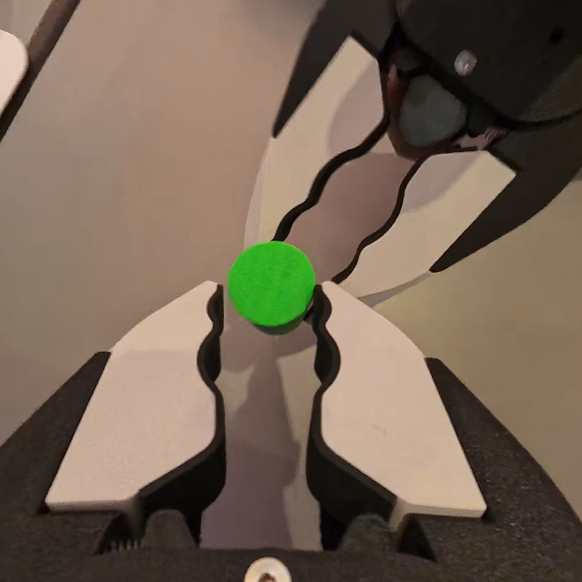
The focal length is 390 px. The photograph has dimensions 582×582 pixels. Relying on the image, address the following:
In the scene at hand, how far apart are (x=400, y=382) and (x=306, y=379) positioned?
0.640ft

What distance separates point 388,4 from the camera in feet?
0.43

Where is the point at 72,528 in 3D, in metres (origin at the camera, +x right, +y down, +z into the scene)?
(-0.033, 0.036, 0.055)

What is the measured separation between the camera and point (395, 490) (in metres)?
0.06

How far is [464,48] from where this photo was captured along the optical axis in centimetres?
12.6

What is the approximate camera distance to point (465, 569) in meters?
0.05

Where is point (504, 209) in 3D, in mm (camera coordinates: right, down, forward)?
(71, -26, 136)

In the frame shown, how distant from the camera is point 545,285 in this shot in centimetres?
28.8

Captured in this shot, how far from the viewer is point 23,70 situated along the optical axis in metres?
0.32

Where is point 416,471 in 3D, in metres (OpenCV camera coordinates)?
(0.022, 0.032, 0.068)

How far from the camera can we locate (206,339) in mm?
97

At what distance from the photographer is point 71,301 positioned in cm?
28.8

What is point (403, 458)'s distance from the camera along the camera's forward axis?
69mm
